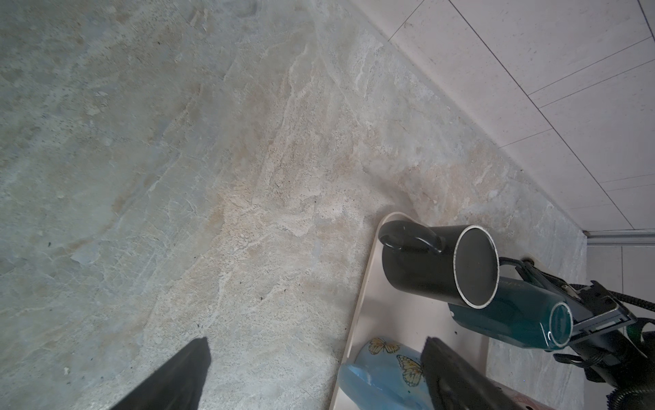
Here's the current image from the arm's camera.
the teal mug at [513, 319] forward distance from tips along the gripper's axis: 13.5 cm
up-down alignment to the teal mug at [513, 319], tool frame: 14.3 cm down
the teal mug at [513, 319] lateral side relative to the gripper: right
